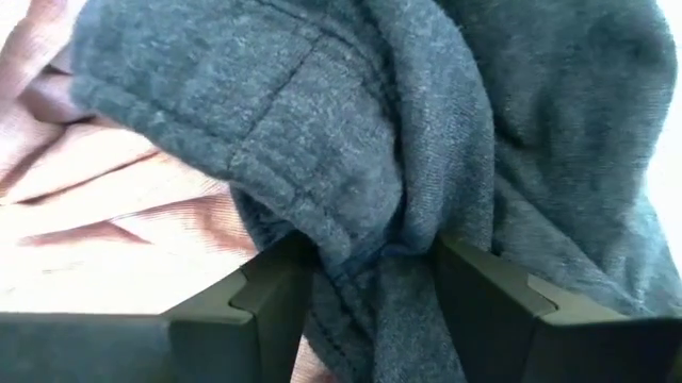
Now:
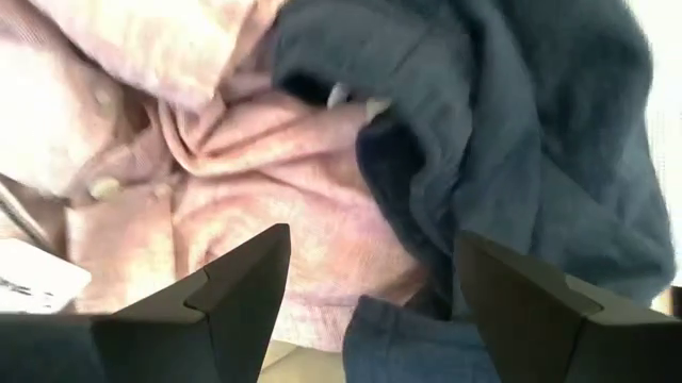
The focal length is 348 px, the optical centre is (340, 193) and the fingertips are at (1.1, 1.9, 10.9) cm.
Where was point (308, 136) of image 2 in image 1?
[174, 175]
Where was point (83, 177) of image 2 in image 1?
out of view
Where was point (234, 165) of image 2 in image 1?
[64, 217]
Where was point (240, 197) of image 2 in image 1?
[82, 262]
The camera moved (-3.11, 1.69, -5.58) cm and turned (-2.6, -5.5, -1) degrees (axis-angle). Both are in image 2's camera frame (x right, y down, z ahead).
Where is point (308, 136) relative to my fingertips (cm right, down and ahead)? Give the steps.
Match in image 1: (174, 175)
Lens distortion: small
Corrected for the turn = (174, 175) rotated by (2.6, 5.5, 1) degrees = (213, 158)
Parallax in x = 213 − 308 = -95 px
Pixels from centre = 213 − 340 = -127 px
Depth = (focal length × move right − pixels from centre × move ahead) / parallax = (348 × (-3.11) − (-127) × (-5.58)) / (-95) = (-1082.28 − 708.66) / (-95) = -1790.94 / (-95) = 18.9 cm
Right of the camera = (x − centre x) × depth / focal length = (308 − 340) × 18.9 / 348 = -1.7 cm
Down from the camera = (y − centre y) × depth / focal length = (136 − 193) × 18.9 / 348 = -3.1 cm
From the fingertips = (right, down, depth) − fingertips = (-1.7, -3.1, 18.9) − (1.1, 1.9, 10.9) = (-2.8, -5.0, 8.0) cm
Between the fingers? no
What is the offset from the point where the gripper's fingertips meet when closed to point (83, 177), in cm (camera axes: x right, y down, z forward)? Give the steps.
Match in image 1: out of view, so can't triangulate
Depth by eye ≈ 16.8 cm
Right of the camera ≈ -12.6 cm
Down from the camera ≈ -0.8 cm
From the fingertips = (right, down, depth) − fingertips = (-12.6, -0.8, 16.8) − (1.1, 1.9, 10.9) = (-13.7, -2.7, 5.9) cm
Between the fingers? no
